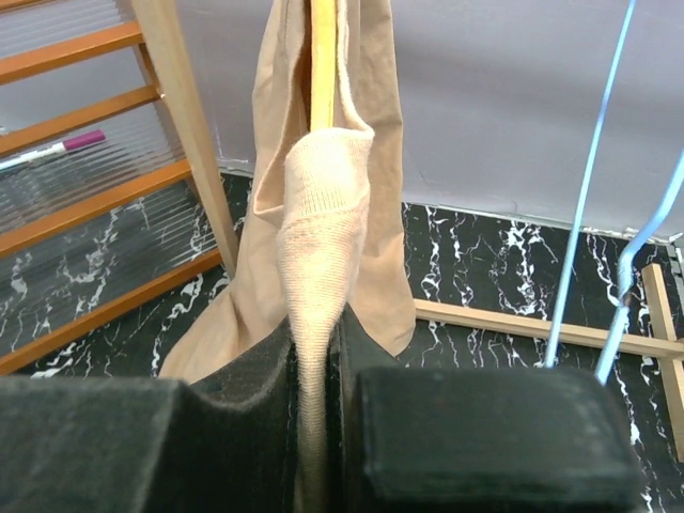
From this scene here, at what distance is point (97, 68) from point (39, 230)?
0.256 m

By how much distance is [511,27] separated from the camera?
1.432 feet

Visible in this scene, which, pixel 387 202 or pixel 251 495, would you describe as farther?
pixel 387 202

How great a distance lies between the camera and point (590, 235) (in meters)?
0.666

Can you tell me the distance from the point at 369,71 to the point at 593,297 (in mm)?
561

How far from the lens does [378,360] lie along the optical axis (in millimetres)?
92

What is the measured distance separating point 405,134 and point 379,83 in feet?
1.232

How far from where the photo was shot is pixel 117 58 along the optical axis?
520 millimetres

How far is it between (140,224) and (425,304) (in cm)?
41.4

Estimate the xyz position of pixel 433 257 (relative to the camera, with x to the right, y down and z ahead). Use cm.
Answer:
(13.3, -0.5, 62.0)

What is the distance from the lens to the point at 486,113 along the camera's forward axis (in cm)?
53.0

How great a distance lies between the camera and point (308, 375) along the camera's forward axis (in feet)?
0.368

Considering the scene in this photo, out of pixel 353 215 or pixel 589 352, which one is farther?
pixel 589 352

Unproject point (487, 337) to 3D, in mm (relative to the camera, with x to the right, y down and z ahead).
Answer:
(197, 104, 570)

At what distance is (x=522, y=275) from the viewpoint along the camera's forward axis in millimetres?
621

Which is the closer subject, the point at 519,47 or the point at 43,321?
the point at 519,47

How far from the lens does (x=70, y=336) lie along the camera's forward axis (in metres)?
0.500
